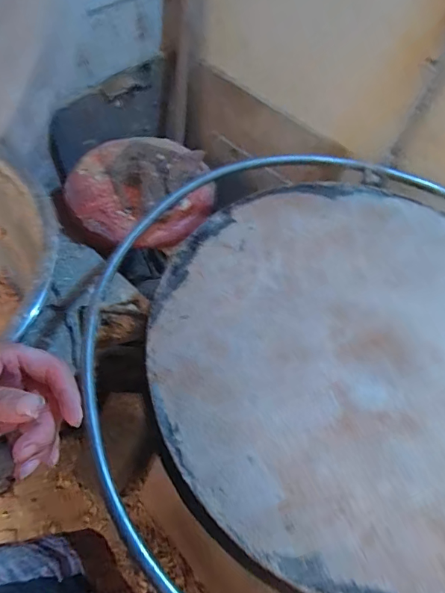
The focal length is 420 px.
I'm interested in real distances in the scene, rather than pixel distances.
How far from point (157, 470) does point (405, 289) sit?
2.968 ft

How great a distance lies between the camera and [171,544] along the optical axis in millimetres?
1230

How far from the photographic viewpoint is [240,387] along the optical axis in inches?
22.19

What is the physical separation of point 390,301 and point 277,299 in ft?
0.560

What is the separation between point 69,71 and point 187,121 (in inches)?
13.45

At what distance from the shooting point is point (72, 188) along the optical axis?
3.156 ft

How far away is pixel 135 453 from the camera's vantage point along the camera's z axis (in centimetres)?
122.1

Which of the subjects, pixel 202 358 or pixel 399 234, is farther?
pixel 399 234

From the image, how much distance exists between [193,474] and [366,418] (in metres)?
0.235

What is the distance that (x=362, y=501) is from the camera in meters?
0.500

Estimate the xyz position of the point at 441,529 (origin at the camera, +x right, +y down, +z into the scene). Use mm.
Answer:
(255, 271, 492)

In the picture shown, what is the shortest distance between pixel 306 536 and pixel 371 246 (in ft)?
1.444

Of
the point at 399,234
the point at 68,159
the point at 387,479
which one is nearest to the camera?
the point at 387,479

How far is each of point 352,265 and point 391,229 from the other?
0.116 meters

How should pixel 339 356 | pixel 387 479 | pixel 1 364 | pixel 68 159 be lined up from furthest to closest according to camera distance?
1. pixel 68 159
2. pixel 339 356
3. pixel 387 479
4. pixel 1 364

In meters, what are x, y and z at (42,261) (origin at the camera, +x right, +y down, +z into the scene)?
(-0.284, -0.055, 0.671)

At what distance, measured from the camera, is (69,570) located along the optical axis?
22.11 inches

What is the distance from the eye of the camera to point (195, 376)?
0.565 metres

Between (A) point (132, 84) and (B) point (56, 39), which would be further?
(A) point (132, 84)

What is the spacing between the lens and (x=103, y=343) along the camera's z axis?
82.3 cm

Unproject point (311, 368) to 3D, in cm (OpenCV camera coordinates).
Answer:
(12.3, 9.9, 58.5)

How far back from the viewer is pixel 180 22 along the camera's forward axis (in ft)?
3.620
